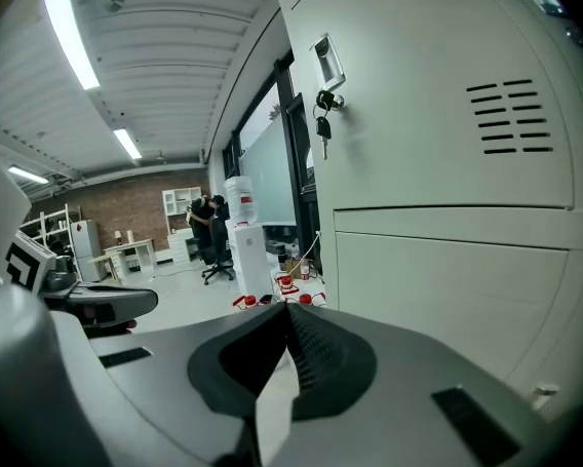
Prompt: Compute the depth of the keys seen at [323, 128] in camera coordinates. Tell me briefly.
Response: Estimated at 0.16 m.

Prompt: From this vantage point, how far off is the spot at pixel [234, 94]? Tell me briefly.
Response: Roughly 1.67 m from the viewpoint.

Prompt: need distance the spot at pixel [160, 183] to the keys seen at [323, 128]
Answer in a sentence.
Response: It comes to 4.88 m.

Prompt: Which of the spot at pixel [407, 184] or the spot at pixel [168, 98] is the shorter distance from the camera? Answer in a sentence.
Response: I'd say the spot at pixel [407, 184].

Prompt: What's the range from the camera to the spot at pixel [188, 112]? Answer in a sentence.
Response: That's 1.97 m.

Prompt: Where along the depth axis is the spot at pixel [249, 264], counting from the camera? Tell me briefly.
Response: About 1.47 m.

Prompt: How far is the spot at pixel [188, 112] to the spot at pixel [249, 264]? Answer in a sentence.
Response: The distance is about 2.87 m.

